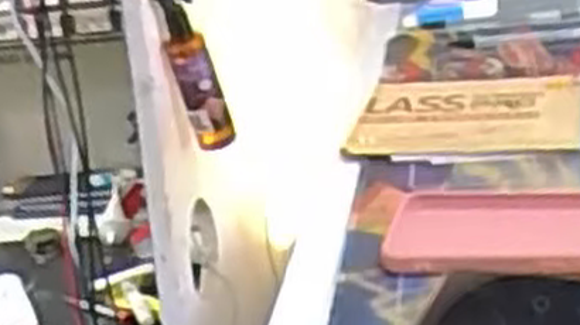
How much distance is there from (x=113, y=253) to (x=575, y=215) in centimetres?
76.3

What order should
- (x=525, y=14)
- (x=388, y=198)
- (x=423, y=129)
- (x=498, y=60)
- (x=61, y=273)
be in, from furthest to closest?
(x=61, y=273), (x=525, y=14), (x=498, y=60), (x=423, y=129), (x=388, y=198)

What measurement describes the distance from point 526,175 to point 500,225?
0.244 feet

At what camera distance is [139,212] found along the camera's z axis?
1.299 m

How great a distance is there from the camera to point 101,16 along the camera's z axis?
1175mm

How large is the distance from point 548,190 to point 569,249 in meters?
0.072

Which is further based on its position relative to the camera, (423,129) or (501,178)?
(423,129)

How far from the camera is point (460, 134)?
729 mm

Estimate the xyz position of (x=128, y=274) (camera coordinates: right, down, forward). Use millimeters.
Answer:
(-166, 116, 1183)

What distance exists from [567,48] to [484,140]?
0.606 feet

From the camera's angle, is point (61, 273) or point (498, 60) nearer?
point (498, 60)

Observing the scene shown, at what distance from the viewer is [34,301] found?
1186 millimetres

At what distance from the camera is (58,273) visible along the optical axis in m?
1.251

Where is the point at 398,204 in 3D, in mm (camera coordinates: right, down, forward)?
(62, 24, 644)

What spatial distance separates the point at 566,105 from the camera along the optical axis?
0.750 metres

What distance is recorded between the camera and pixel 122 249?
1268 millimetres

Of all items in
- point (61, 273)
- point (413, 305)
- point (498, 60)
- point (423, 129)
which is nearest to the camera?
point (413, 305)

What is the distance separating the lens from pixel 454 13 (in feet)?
3.184

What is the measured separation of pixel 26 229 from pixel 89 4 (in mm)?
320

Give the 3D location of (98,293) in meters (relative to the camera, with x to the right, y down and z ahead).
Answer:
(-0.195, 0.134, 1.178)

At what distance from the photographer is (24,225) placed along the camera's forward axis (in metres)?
1.358

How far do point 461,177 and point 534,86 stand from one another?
5.45 inches
